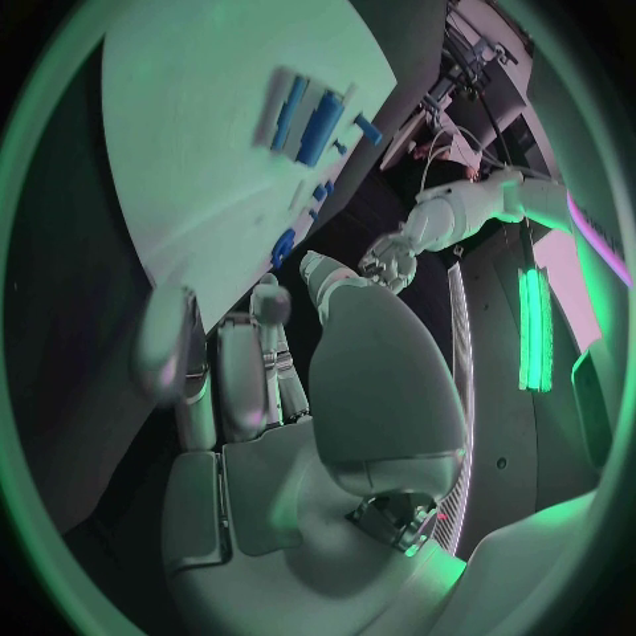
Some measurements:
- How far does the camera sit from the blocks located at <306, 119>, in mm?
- Looking through the camera, the blocks located at <306, 119> is about 112 mm away.
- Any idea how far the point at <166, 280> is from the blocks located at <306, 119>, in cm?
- The distance of the point at <166, 280> from the blocks located at <306, 119> is about 16.0 cm.
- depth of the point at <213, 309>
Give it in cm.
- Along the camera's viewing axis, the point at <213, 309> is 25.9 cm out.
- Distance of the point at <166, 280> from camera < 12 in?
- yes
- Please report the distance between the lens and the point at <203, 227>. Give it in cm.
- The camera sees the point at <203, 227> at a depth of 12.8 cm.
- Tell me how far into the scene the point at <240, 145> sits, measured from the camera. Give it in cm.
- Seen from the camera, the point at <240, 145> lies at a depth of 10.0 cm.
